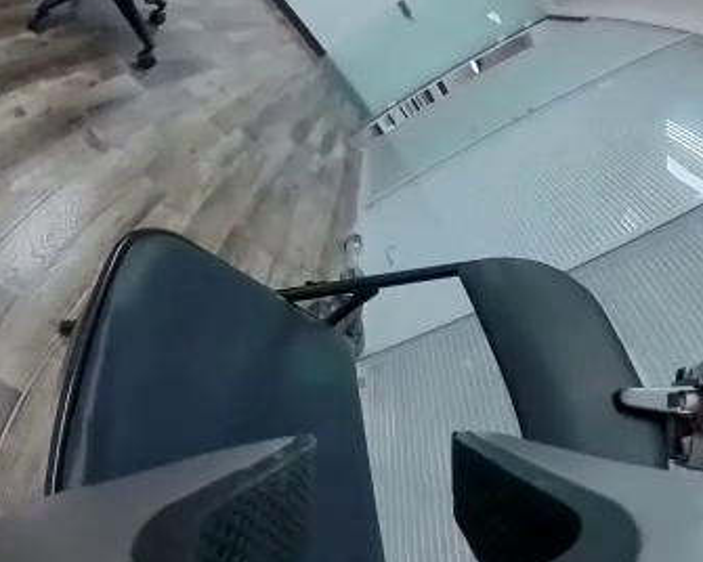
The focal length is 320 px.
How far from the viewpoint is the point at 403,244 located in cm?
144.0

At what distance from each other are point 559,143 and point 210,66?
5.321ft

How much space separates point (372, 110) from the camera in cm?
335.2

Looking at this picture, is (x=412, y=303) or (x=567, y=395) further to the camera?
(x=412, y=303)

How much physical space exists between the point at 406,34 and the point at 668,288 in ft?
10.954

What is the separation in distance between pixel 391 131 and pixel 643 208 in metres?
2.287

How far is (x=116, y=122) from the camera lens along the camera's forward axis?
0.747 meters

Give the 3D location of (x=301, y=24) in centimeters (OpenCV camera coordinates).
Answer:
(-56.8, -263.2, 273.2)

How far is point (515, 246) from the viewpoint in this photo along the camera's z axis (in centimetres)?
99.7

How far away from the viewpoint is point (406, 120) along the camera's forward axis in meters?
2.604

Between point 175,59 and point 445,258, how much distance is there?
1370 mm

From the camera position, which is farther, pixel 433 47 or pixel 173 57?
pixel 433 47

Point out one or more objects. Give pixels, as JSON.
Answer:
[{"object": "seat", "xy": [187, 357]}]

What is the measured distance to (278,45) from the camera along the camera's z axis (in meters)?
2.150

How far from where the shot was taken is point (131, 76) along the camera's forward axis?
0.843 m

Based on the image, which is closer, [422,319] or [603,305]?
[603,305]

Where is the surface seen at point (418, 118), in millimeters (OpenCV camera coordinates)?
(544, -1371, 2443)

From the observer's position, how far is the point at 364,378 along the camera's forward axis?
112.3 centimetres
